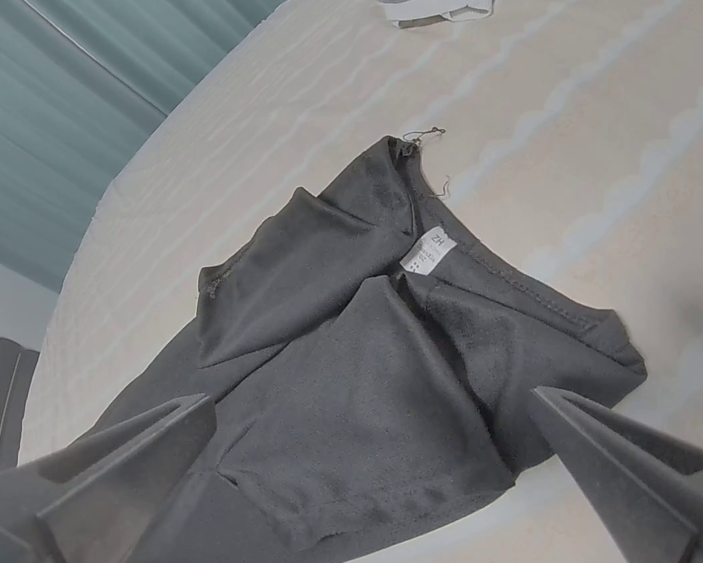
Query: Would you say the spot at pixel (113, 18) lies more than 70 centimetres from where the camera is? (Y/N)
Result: Y
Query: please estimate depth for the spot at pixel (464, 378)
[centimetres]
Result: 14.2 centimetres
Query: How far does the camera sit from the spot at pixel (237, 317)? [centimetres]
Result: 25.9 centimetres
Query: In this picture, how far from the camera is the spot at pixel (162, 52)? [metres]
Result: 1.208 metres
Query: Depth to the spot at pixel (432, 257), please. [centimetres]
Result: 19.0 centimetres
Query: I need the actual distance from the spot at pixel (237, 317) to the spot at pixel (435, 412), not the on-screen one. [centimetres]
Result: 17.3 centimetres
